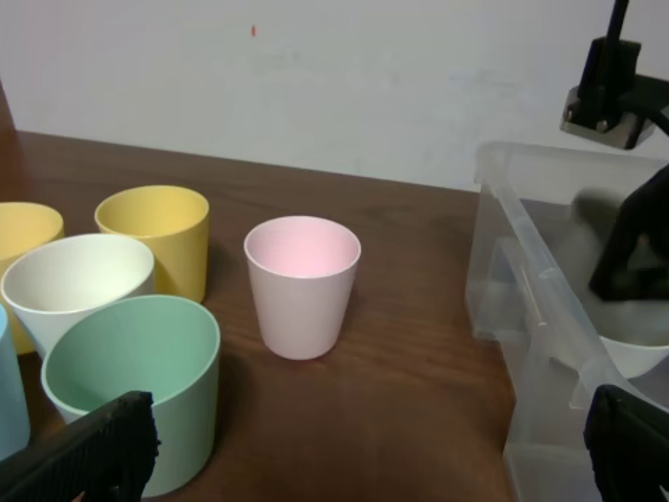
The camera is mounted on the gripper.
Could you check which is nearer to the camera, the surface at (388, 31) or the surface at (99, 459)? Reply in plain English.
Between the surface at (388, 31) and the surface at (99, 459), the one that comes first in depth is the surface at (99, 459).
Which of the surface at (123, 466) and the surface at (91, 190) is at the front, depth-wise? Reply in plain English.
In the comparison between the surface at (123, 466) and the surface at (91, 190), the closer to the camera is the surface at (123, 466).
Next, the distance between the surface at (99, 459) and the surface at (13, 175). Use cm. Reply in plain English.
As the crow flies, the surface at (99, 459) to the surface at (13, 175) is 60.3 cm.
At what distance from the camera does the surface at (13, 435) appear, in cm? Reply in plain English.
The estimated depth of the surface at (13, 435) from the camera is 24.6 cm.
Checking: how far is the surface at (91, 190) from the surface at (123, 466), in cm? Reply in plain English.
Measured in 3D, the distance from the surface at (91, 190) to the surface at (123, 466) is 52.3 cm.
